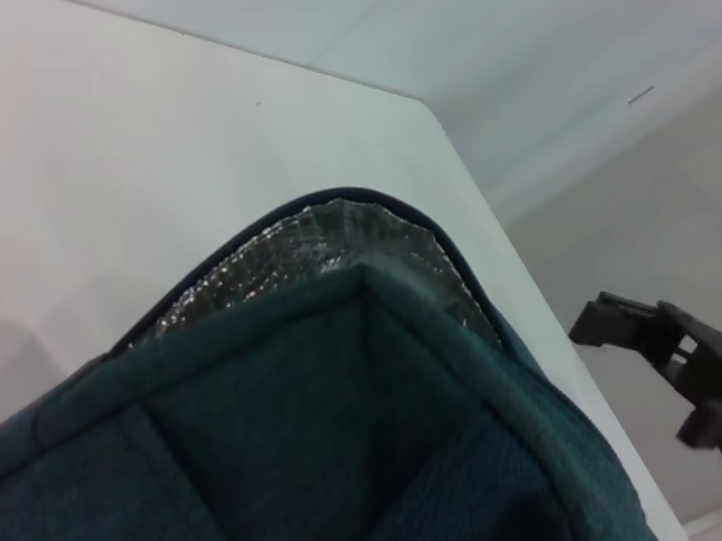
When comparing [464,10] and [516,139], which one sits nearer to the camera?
[464,10]

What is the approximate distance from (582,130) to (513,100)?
0.315 m

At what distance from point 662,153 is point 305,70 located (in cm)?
102.5

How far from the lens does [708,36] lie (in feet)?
3.708

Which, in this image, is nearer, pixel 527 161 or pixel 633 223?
pixel 527 161

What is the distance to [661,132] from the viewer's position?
151.8 cm

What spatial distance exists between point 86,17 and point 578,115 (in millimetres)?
828

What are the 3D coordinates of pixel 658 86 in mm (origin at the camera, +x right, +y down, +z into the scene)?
(428, -266, 1246)

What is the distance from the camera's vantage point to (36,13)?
0.454 metres

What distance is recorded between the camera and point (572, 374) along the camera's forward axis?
81.3 cm

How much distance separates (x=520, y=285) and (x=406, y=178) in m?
0.171

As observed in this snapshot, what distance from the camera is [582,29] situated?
887 millimetres

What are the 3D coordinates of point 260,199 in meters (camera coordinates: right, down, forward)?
(-0.062, -0.044, 0.540)

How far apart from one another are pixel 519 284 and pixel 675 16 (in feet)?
1.325

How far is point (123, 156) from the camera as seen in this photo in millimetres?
456

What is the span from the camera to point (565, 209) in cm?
160.1

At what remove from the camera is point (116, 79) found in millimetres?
483

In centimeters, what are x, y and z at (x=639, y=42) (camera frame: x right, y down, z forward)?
(32.7, -26.9, 101.7)

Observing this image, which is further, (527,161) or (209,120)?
(527,161)

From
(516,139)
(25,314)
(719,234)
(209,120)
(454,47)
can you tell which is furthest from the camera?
(719,234)

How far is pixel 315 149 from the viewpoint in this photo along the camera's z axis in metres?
0.630

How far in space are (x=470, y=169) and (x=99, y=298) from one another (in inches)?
33.18

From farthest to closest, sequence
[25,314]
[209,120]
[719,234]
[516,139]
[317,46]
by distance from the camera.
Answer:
[719,234] → [516,139] → [317,46] → [209,120] → [25,314]
